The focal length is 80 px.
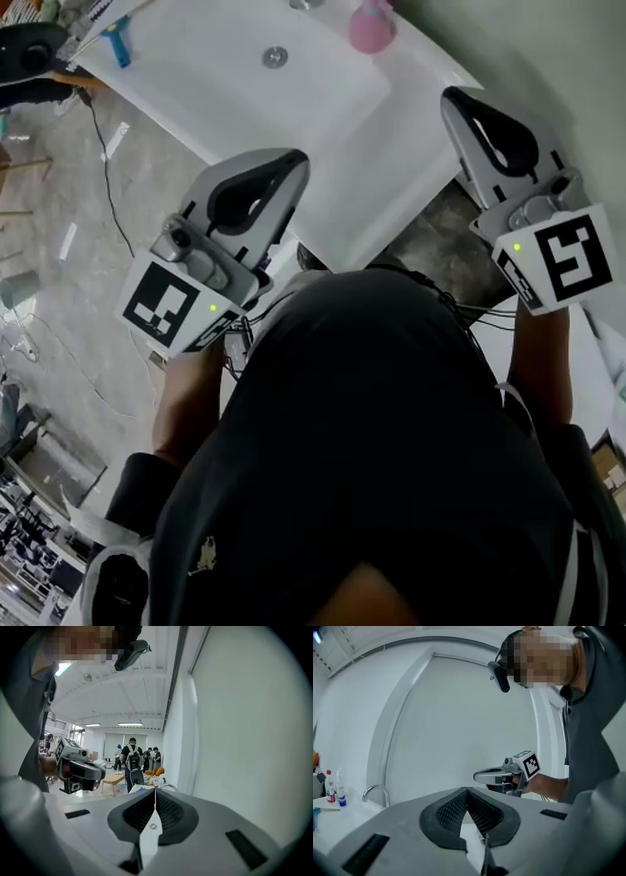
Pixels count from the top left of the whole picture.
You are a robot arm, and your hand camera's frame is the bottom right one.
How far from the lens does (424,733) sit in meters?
0.580

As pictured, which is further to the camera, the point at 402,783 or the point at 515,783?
the point at 402,783

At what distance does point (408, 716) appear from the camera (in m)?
0.558

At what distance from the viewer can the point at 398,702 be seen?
489mm

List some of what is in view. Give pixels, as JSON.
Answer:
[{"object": "chrome tap", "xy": [367, 790]}, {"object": "red label", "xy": [331, 788]}, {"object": "white sink counter", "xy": [321, 823]}]

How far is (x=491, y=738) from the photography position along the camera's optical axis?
2.303ft

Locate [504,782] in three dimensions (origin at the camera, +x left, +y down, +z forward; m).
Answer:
(-0.089, 0.081, 0.198)

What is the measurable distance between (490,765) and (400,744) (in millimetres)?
740

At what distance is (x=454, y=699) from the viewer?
663 mm

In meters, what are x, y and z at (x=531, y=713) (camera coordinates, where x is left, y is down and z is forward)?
(-0.812, -0.484, 0.887)

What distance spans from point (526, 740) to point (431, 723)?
0.957 m

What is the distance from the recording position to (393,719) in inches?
19.42

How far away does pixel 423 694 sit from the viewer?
603 mm

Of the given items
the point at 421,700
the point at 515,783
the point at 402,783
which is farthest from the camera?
the point at 421,700

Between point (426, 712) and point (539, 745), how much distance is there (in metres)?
1.269

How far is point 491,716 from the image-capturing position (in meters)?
0.729

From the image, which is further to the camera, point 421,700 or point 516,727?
point 516,727

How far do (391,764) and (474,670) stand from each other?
1.319 m
